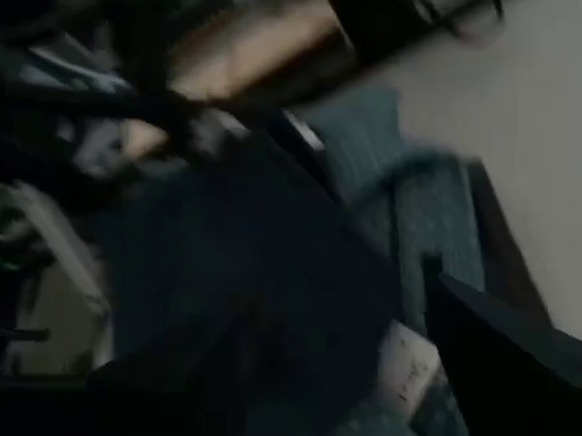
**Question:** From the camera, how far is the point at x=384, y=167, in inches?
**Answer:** Along the camera's viewing axis, the point at x=384, y=167 is 9.1 in out.

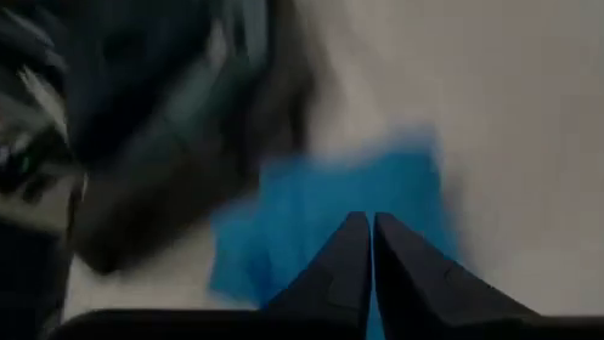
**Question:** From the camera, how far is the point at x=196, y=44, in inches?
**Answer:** Along the camera's viewing axis, the point at x=196, y=44 is 13.0 in out.

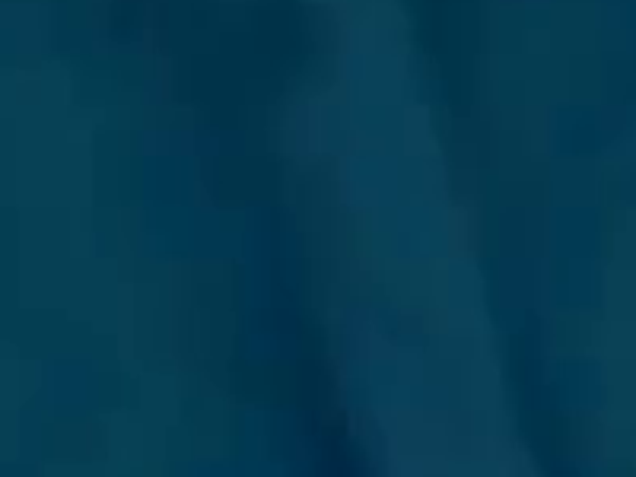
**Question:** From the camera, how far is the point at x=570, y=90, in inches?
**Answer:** Along the camera's viewing axis, the point at x=570, y=90 is 6.6 in out.

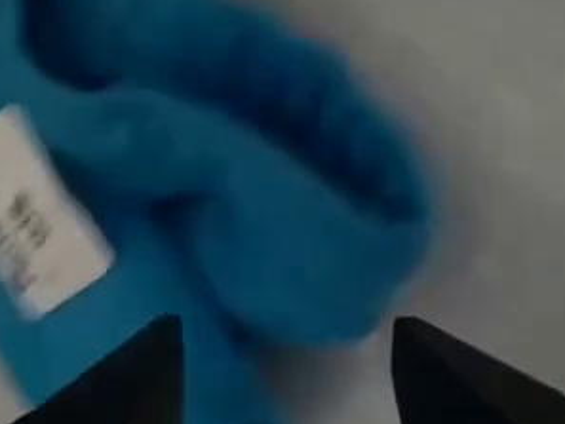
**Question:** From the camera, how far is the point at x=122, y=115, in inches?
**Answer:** Along the camera's viewing axis, the point at x=122, y=115 is 5.9 in out.

